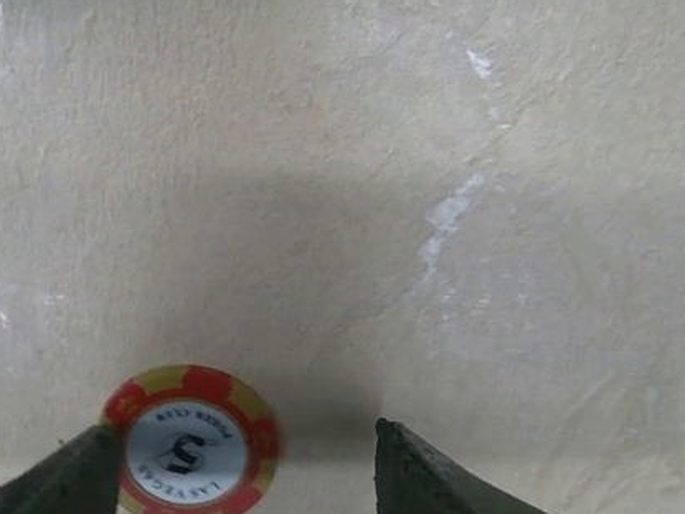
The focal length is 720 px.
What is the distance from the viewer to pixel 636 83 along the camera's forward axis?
13.9 centimetres

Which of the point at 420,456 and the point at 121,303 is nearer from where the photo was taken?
the point at 420,456

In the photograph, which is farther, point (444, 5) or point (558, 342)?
point (558, 342)

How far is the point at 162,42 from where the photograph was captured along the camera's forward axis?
12.6 centimetres

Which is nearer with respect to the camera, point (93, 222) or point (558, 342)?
point (93, 222)

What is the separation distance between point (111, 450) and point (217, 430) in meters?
0.026

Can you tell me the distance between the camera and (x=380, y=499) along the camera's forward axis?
0.140 metres

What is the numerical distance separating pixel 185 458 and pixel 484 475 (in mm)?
67

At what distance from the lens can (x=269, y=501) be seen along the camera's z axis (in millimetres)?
157

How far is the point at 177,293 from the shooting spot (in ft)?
0.458

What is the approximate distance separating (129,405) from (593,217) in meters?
0.100

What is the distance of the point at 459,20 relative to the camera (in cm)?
13.1

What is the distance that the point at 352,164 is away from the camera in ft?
0.448

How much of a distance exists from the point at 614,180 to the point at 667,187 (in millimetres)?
11

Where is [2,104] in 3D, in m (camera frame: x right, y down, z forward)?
(-0.061, -0.027, 0.125)

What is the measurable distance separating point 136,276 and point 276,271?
0.091ft

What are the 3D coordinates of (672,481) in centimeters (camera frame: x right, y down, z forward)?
(7.5, 5.1, 16.8)

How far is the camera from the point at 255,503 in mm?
157

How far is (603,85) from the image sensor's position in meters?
0.138

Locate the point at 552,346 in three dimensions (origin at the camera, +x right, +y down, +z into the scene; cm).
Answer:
(4.3, 1.9, 15.4)

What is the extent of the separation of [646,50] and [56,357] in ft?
0.411
